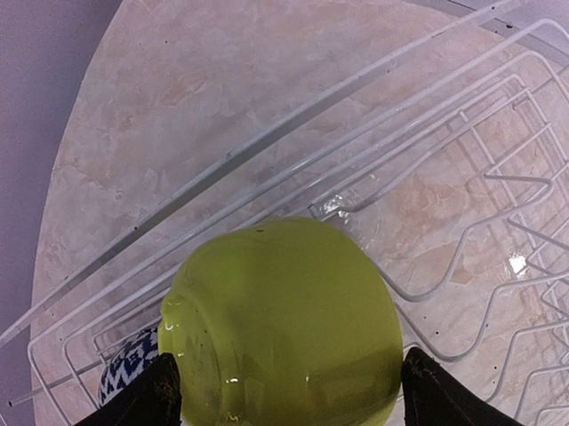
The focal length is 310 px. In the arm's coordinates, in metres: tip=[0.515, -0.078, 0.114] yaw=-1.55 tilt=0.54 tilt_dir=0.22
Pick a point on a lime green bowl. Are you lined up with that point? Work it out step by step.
Lime green bowl: pixel (279, 328)
Where the gripper would land: (289, 368)
Gap right in the image ≈ -0.001 m
Gap up in the image ≈ 0.019 m
Image right, in the arm's axes = (cos(yaw), sin(yaw)) = (cos(-1.55), sin(-1.55)) = (0.021, -1.000)
Image up, in the arm's axes = (-sin(yaw), cos(yaw)) = (1.000, 0.021)
Move = gap right · image right + gap up · image up = -0.001 · (0.021, -1.000) + 0.019 · (1.000, 0.021) = (0.019, 0.001) m
New position = tip + move = (0.515, -0.078) + (0.019, 0.001) = (0.534, -0.077) m
Length of the move = √(0.019² + 0.001²) = 0.019 m
Lined up (within 0.02 m)? 0.019 < 0.02, so yes
